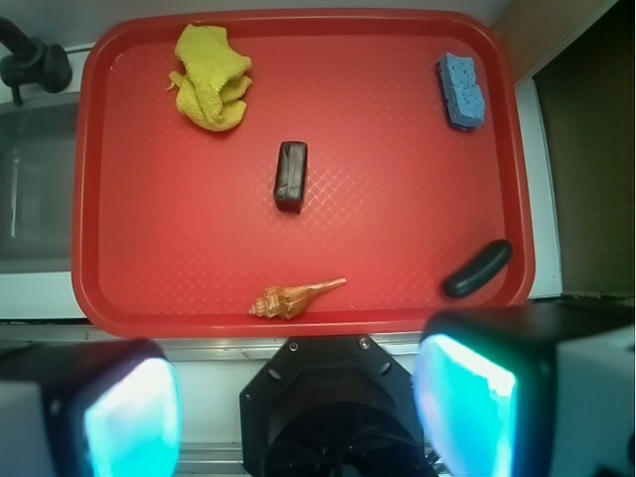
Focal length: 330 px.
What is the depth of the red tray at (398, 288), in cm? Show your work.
Physical span ~ 40.1 cm
Edge pixels: (75, 178), (523, 167)
Span in the image = sqrt((523 - 75)**2 + (178 - 167)**2) = 448 px
Distance = focal length * physical span / span in the image = 330 * 40.1 / 448 = 29.5 cm
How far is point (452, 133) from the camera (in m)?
0.299
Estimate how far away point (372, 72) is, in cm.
30.2
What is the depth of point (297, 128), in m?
0.296
